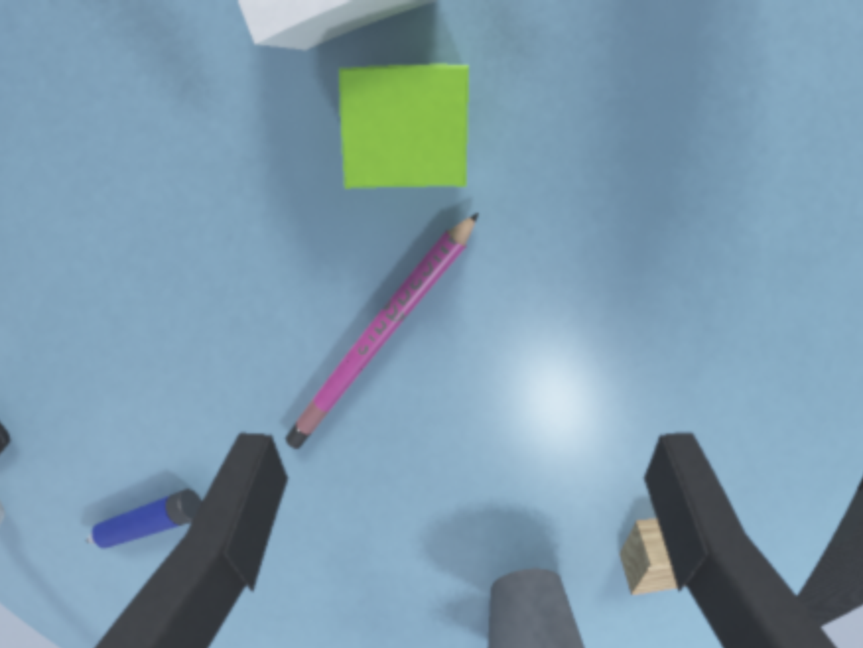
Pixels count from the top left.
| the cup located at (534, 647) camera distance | 22.4 cm |
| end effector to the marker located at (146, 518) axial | 5.5 cm |
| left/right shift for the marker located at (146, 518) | left by 18.2 cm |
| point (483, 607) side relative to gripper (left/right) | right |
